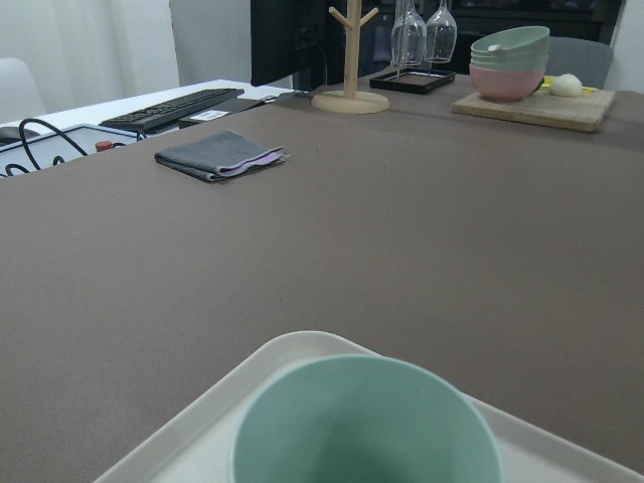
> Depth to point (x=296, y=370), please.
Maybe 17 centimeters.
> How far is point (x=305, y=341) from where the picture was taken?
I'd say 29 centimeters.
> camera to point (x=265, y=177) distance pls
56 centimeters from the camera.
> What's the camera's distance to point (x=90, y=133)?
95 centimeters.
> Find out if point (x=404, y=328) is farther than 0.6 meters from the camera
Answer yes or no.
No.
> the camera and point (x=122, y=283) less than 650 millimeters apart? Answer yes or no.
Yes.
